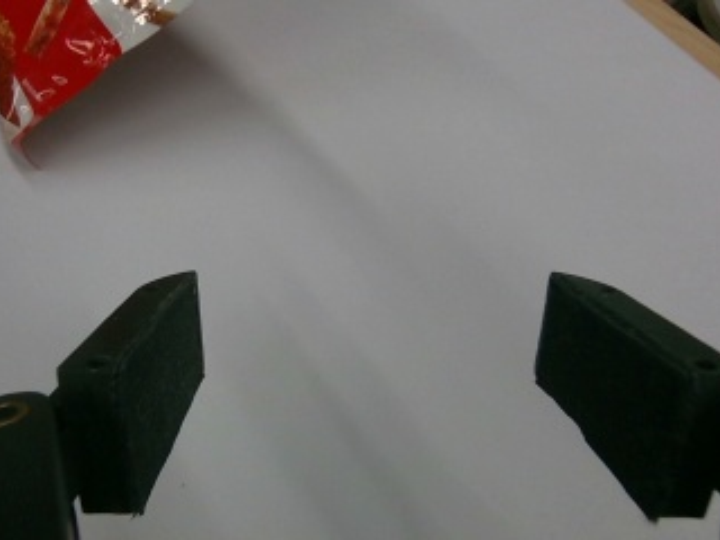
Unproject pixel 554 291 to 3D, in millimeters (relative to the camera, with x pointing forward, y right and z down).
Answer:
(93, 36, 4)

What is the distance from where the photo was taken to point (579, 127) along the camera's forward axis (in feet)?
0.91

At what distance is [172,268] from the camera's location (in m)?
0.18

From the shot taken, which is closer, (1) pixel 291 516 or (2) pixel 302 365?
(1) pixel 291 516

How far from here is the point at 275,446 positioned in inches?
6.23

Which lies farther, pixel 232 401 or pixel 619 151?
pixel 619 151

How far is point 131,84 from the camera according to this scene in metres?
0.21

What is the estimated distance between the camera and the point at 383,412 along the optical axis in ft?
0.57

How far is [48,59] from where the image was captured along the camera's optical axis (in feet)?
0.56

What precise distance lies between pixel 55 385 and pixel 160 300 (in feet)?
0.32

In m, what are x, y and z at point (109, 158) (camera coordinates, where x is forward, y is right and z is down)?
(0.192, -0.102, -0.045)

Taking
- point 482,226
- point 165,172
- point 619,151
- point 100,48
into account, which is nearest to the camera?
point 100,48

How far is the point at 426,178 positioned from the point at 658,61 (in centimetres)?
21.2

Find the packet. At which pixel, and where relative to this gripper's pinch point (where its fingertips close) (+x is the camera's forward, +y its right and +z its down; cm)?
(46,50), offset (5.7, -11.6, -8.6)

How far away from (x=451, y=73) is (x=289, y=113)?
0.10 meters

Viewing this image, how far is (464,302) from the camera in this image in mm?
203

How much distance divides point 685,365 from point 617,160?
23.3 centimetres

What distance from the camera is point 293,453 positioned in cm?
15.9
